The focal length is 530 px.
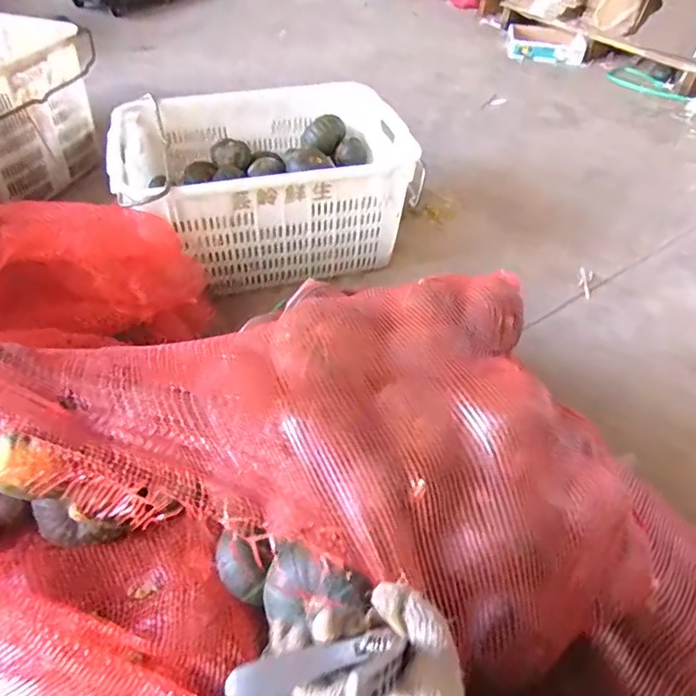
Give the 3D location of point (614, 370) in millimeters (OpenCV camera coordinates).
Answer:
(554, 46, 1102)

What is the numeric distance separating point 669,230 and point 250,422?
1325 mm

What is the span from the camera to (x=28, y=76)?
1.175 m

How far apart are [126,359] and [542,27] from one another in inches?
89.75

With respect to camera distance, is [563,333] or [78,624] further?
[563,333]

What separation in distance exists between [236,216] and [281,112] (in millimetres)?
445

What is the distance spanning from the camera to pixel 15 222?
0.844 metres

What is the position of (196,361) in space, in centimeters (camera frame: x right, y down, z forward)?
(-16.5, 1.5, 57.9)

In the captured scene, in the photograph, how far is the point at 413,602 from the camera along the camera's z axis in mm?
346

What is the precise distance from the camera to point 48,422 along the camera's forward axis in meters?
0.494

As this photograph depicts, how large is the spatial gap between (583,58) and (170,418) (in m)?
2.224

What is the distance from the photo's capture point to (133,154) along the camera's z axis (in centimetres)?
118.2

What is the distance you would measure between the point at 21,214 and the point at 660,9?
6.813 feet

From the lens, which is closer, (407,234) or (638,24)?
(407,234)

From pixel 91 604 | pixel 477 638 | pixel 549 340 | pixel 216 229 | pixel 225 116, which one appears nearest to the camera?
pixel 477 638

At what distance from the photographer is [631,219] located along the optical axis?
1.419 m

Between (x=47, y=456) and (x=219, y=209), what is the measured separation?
0.631 meters

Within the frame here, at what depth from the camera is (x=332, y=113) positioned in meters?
1.285

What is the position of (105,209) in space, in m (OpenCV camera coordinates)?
(-0.427, -0.243, 0.932)

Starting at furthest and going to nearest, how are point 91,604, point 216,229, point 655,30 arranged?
point 655,30, point 216,229, point 91,604

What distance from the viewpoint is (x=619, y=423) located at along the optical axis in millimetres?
1058

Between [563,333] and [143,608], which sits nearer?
[143,608]

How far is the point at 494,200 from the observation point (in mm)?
1428
